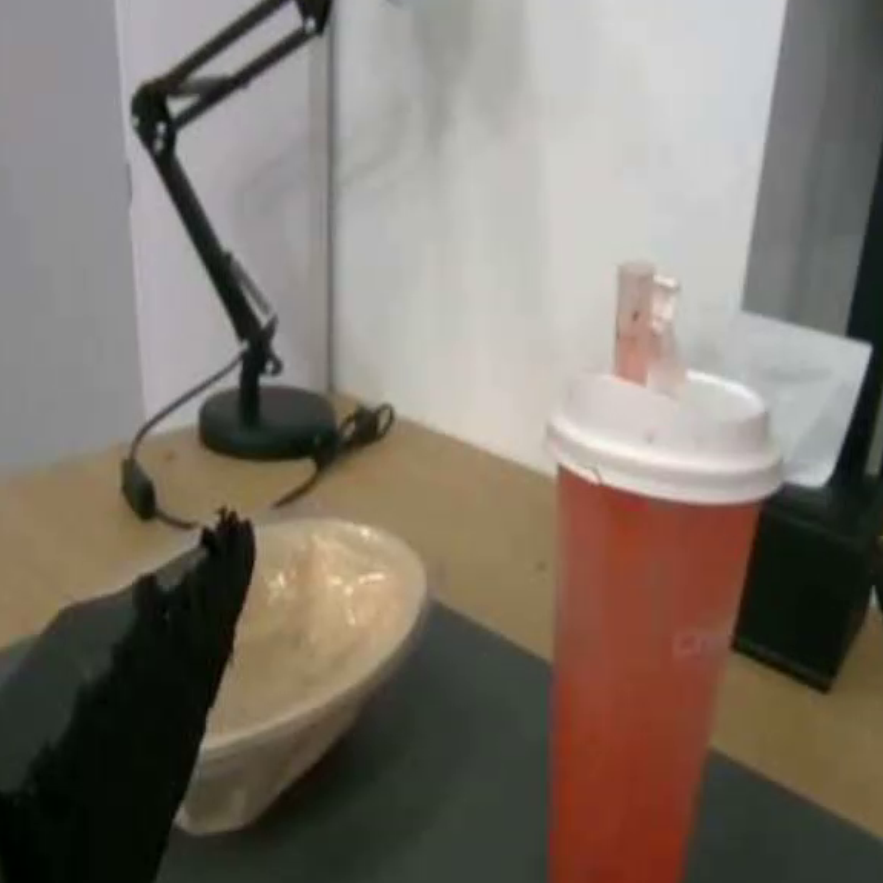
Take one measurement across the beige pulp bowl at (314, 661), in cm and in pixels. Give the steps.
Real size ≈ 15.2 cm
Endpoints: (278, 794), (353, 523)
Size in the image = √((353 - 278)² + (794 - 523)²) = 281 px
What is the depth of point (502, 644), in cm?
53.1
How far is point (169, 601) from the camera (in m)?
0.097
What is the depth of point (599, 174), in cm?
72.3
